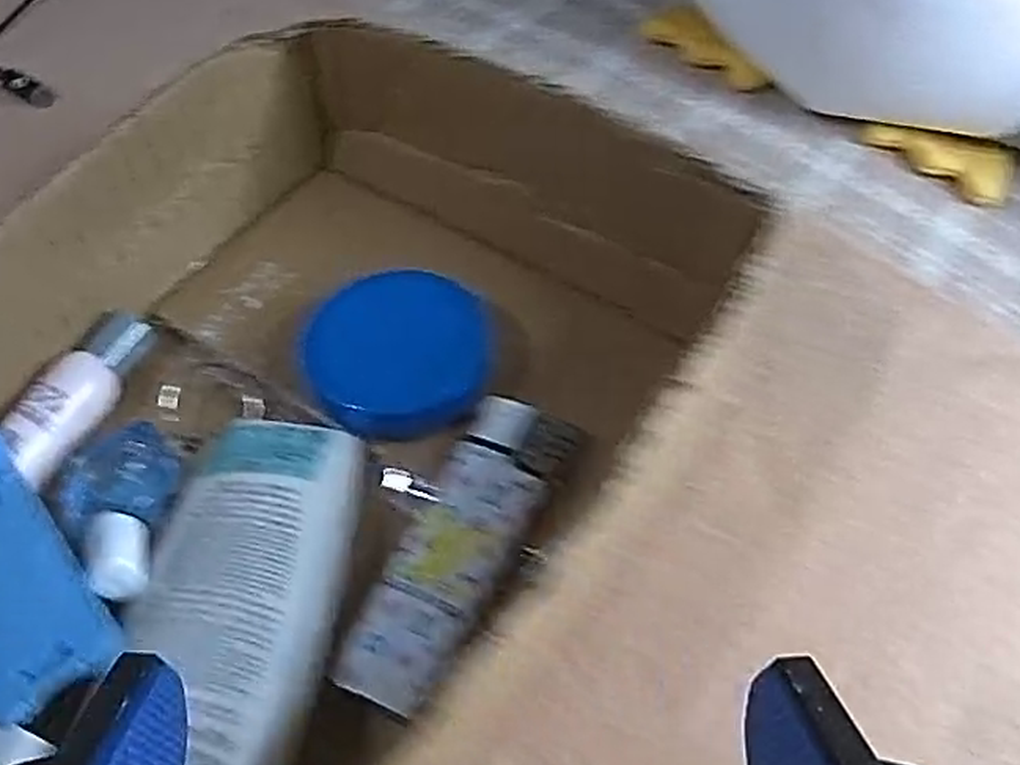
Since the cardboard box at (206, 143) won't move, the blue round lid must go to the left in the image to meet it.
Taking the cardboard box at (206, 143) as reference, the blue phone stand at (3, 569) appears on the left side in the photo.
In this shot, the vertical image direction of the blue round lid with respect to the cardboard box at (206, 143) is down.
The way the blue phone stand at (3, 569) must go, vertically in the frame, to land at the cardboard box at (206, 143) is up.
